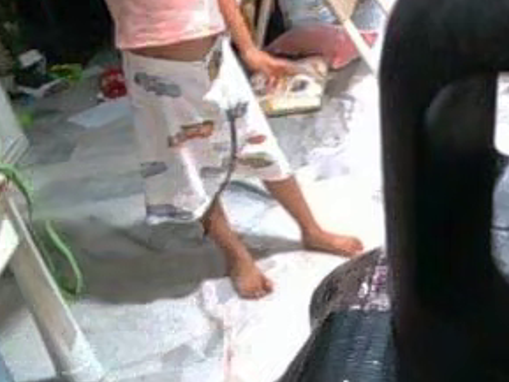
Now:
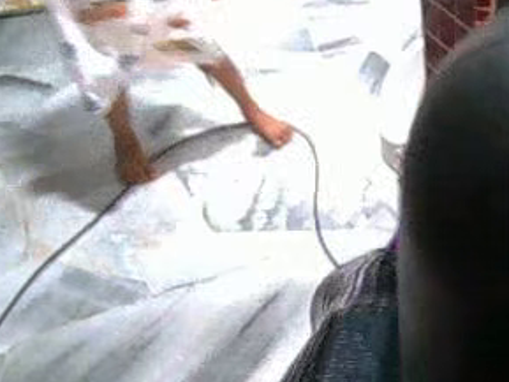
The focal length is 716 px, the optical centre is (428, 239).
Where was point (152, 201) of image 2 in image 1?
hidden
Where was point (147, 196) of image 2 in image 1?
hidden
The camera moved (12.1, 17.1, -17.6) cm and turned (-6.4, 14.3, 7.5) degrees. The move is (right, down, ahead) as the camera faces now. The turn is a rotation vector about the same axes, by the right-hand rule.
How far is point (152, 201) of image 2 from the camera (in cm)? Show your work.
Same point in image 1: hidden, so can't triangulate
Depth by eye ≈ 142.1 cm
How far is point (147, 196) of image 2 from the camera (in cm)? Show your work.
Same point in image 1: hidden, so can't triangulate
Depth by eye ≈ 143.2 cm
